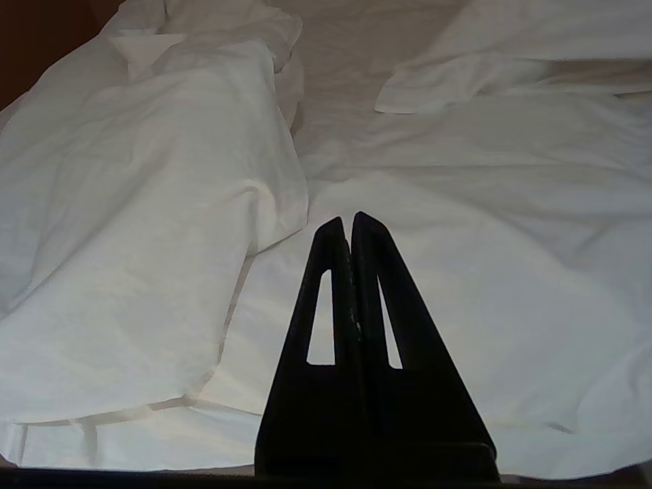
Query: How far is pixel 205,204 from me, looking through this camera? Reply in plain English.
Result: Pixel 205,204 lies at roughly 34.9 cm from the camera.
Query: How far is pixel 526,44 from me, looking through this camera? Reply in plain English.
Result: Pixel 526,44 lies at roughly 54.2 cm from the camera.
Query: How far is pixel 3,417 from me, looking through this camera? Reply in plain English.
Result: Pixel 3,417 lies at roughly 35.2 cm from the camera.
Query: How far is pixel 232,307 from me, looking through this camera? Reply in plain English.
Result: Pixel 232,307 lies at roughly 39.8 cm from the camera.
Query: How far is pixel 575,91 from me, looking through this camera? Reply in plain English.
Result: Pixel 575,91 lies at roughly 51.0 cm from the camera.
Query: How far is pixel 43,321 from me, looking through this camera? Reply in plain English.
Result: Pixel 43,321 lies at roughly 34.5 cm from the camera.
